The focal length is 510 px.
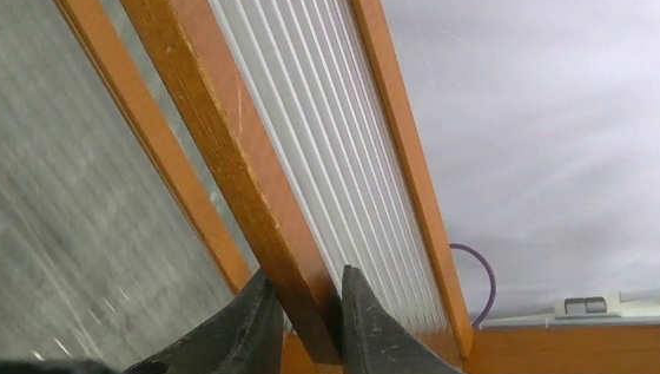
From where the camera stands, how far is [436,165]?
0.67m

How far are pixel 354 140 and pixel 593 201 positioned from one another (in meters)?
0.59

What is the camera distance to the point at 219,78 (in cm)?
10.2

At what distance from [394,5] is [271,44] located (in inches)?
17.44

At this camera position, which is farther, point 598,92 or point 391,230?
point 598,92

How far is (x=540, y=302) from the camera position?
0.83 metres

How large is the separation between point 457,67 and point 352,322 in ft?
1.72

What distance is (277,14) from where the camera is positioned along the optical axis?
14.2 centimetres

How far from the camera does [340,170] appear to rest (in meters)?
0.17

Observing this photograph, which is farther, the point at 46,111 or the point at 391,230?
the point at 46,111

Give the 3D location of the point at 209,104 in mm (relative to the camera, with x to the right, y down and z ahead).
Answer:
(-23, -16, 100)

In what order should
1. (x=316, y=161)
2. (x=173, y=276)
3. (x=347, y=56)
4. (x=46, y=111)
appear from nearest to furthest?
(x=316, y=161)
(x=347, y=56)
(x=46, y=111)
(x=173, y=276)

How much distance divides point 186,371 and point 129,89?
0.24 meters

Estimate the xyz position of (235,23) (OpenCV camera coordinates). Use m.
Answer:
(-0.022, -0.037, 0.119)

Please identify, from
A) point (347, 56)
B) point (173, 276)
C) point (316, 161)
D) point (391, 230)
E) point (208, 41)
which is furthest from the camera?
point (173, 276)

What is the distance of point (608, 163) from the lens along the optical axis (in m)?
0.62

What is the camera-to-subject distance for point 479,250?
30.25 inches

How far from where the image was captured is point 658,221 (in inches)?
26.61

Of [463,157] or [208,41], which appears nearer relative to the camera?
[208,41]

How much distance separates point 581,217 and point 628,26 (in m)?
0.28

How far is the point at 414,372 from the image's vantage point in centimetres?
7.4

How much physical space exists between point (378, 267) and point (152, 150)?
6.54 inches

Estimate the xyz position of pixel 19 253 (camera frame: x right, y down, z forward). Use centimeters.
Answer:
(-13.6, 2.9, 22.2)
